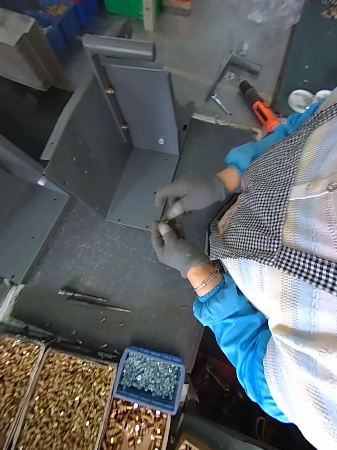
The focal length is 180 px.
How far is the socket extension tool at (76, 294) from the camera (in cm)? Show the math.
Opposite edges: (58, 291), (108, 299)
Real span parallel to the image plane ~ 13.6 cm
Span in pixels = sqrt((108 - 58)**2 + (299 - 291)**2) = 51 px
Distance = focal length * real span / span in pixels = 180 * 13.6 / 51 = 48.0 cm
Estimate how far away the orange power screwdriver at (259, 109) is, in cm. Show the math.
Opposite edges: (240, 82), (275, 128)
Real span parallel to the image plane ~ 21.5 cm
Span in pixels = sqrt((275 - 240)**2 + (128 - 82)**2) = 58 px
Distance = focal length * real span / span in pixels = 180 * 21.5 / 58 = 66.7 cm
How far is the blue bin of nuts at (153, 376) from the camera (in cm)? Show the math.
Opposite edges: (117, 370), (182, 388)
Real span parallel to the image plane ~ 15.8 cm
Span in pixels = sqrt((182 - 117)**2 + (388 - 370)**2) = 67 px
Distance = focal length * real span / span in pixels = 180 * 15.8 / 67 = 42.4 cm
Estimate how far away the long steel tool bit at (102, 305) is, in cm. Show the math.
Opposite edges: (67, 298), (130, 311)
Real span parallel to the image plane ~ 17.2 cm
Span in pixels = sqrt((130 - 67)**2 + (311 - 298)**2) = 64 px
Distance = focal length * real span / span in pixels = 180 * 17.2 / 64 = 48.4 cm
